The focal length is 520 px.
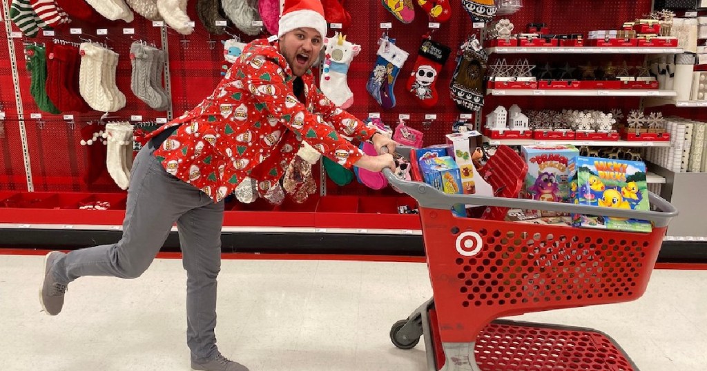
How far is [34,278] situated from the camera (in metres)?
3.36

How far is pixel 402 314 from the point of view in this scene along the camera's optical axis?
117 inches

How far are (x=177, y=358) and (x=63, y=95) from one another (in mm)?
2553

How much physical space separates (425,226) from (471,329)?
16.6 inches

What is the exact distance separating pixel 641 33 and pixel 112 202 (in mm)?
4259

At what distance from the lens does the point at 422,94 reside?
160 inches

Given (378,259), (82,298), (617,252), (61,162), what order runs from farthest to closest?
(61,162)
(378,259)
(82,298)
(617,252)

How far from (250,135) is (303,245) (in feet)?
6.20

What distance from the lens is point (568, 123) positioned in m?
3.96

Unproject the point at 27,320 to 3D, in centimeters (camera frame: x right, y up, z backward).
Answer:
(-175, -72, -281)

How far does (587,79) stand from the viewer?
3865mm

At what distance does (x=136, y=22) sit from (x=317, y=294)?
2.73 metres

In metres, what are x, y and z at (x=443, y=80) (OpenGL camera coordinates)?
(0.73, 0.85, -4.23)

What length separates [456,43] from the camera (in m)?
4.19

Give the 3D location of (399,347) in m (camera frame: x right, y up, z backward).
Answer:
(0.23, -0.80, -2.59)

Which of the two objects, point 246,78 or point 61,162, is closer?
point 246,78

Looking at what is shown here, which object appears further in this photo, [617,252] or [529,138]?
[529,138]

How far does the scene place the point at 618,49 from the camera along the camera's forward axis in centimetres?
363

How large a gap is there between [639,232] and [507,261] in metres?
0.45

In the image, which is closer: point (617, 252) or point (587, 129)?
point (617, 252)

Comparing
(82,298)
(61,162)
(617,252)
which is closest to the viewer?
(617,252)

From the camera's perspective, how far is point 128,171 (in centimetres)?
424

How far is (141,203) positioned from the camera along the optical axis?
6.75 feet
